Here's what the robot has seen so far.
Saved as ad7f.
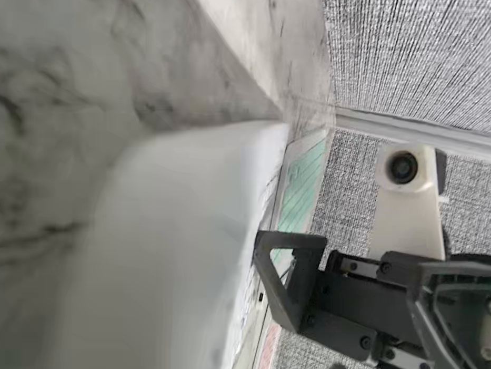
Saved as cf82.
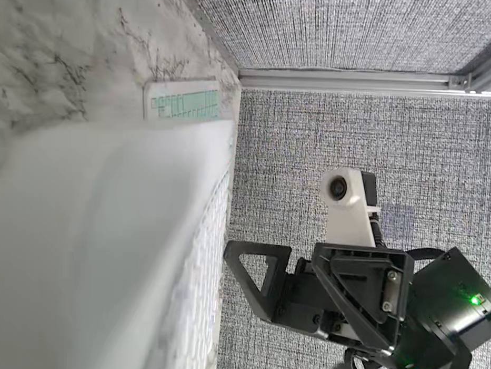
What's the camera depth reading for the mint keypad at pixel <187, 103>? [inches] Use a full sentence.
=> Seen from the camera, the mint keypad at pixel <187, 103> lies at a depth of 18.2 in.
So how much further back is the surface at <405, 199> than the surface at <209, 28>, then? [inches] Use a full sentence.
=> The difference in camera distance, the surface at <405, 199> minus the surface at <209, 28>, is 8.3 in.
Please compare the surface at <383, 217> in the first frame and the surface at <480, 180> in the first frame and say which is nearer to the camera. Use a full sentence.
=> The surface at <383, 217> in the first frame and the surface at <480, 180> in the first frame differ in depth, and the closer of them is the surface at <383, 217> in the first frame.
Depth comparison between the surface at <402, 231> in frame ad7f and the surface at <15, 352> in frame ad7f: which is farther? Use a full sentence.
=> Comparing the surface at <402, 231> in frame ad7f with the surface at <15, 352> in frame ad7f, the object at greater depth is the surface at <402, 231> in frame ad7f.
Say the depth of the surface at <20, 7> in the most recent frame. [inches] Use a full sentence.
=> The depth of the surface at <20, 7> in the most recent frame is 7.8 in.
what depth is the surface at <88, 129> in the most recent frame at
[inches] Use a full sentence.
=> In camera coordinates, the surface at <88, 129> in the most recent frame has a depth of 10.6 in.
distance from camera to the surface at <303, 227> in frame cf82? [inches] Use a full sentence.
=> The surface at <303, 227> in frame cf82 lies at roughly 31.1 in from the camera.
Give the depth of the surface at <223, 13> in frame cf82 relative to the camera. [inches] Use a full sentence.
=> Seen from the camera, the surface at <223, 13> in frame cf82 lies at a depth of 21.3 in.
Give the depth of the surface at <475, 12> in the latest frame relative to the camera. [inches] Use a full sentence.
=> The surface at <475, 12> in the latest frame is at a depth of 19.3 in.
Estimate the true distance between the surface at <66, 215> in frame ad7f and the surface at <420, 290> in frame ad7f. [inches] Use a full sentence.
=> The distance of the surface at <66, 215> in frame ad7f from the surface at <420, 290> in frame ad7f is about 5.6 in.
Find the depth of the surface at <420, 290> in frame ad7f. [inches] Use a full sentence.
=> The surface at <420, 290> in frame ad7f has a depth from the camera of 6.1 in.
